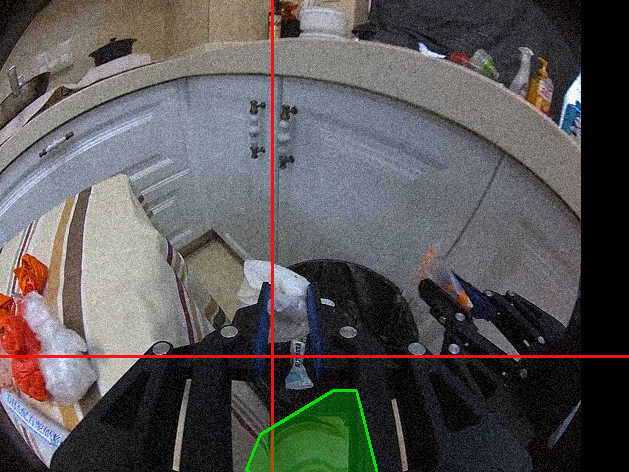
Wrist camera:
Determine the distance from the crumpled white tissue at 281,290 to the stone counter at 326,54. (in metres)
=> 0.271
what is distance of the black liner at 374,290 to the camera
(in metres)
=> 0.377
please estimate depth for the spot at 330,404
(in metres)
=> 0.245
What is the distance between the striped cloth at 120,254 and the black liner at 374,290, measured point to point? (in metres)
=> 0.386
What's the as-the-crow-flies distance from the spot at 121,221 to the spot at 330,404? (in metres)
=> 0.359
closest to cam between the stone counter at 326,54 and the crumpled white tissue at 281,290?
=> crumpled white tissue
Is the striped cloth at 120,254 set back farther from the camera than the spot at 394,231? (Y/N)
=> N
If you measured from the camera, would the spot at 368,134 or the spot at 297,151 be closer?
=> spot at 368,134
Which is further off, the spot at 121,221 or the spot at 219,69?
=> spot at 219,69
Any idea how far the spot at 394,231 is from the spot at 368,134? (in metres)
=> 0.148
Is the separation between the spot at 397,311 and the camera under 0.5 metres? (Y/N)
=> Y
